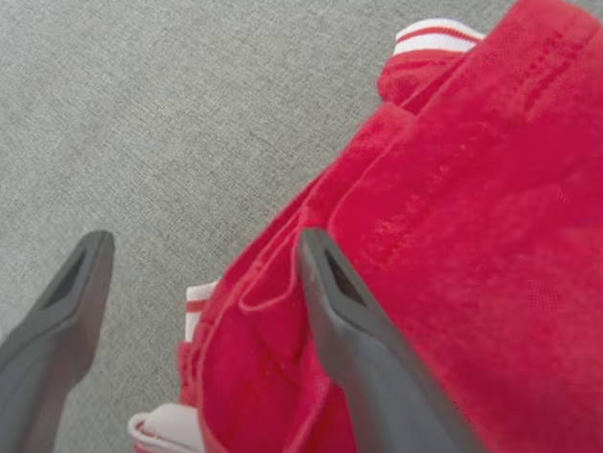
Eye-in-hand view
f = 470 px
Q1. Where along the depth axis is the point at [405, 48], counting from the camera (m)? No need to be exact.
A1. Maybe 0.15 meters.

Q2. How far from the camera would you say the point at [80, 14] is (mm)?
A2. Looks like 237 millimeters.

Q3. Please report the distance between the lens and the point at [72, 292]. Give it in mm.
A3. Depth: 84 millimeters.

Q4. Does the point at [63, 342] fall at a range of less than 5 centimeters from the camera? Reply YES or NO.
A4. NO

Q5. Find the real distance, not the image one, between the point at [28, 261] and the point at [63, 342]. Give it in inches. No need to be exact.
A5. Roughly 5 inches.

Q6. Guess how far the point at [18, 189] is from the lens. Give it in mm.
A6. About 199 millimeters from the camera.

